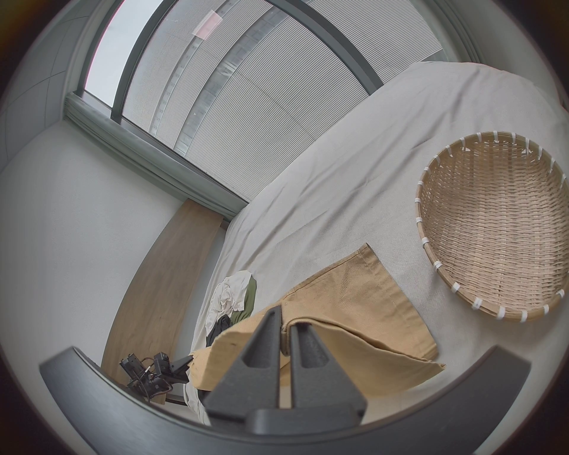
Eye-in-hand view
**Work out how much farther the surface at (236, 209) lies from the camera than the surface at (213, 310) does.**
77 centimetres

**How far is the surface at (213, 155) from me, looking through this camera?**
113 centimetres

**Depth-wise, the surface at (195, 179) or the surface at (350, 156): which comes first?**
The surface at (350, 156)

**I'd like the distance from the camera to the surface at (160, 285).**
78 centimetres

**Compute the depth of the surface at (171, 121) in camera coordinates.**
91 centimetres

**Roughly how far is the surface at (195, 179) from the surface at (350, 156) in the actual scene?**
115 centimetres

